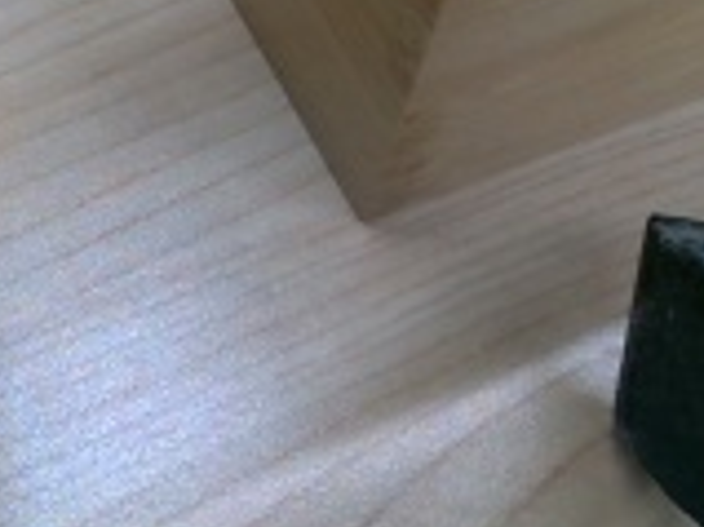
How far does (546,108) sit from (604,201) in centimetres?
1.7

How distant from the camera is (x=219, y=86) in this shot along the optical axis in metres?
0.121

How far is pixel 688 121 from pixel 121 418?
0.259 feet

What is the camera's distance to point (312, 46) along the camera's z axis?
10.9 centimetres

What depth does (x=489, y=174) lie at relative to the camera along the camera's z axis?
120 mm

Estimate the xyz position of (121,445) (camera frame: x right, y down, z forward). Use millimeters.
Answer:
(-24, 19, 99)

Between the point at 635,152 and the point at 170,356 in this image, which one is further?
the point at 635,152

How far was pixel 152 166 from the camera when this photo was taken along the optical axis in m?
0.115

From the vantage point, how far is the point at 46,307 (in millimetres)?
104

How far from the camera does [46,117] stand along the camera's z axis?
0.379 ft

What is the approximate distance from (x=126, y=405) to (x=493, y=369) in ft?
0.132

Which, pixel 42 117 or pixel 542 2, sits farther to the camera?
pixel 42 117

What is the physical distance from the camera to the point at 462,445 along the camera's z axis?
106 millimetres

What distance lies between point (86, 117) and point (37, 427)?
0.040 meters

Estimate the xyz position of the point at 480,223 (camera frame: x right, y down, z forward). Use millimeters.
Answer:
(14, -5, 118)

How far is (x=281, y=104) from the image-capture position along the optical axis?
0.121m

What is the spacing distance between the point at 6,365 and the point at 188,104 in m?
0.040

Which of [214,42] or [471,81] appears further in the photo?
[214,42]

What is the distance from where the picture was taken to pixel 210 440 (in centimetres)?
10.1

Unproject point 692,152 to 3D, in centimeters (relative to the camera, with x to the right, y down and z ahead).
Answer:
(4.1, -1.4, 12.7)
